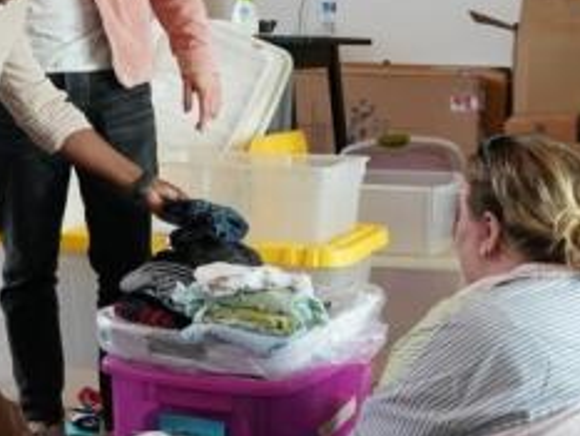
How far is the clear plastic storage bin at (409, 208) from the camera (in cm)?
275.2
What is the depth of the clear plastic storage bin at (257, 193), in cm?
232.2
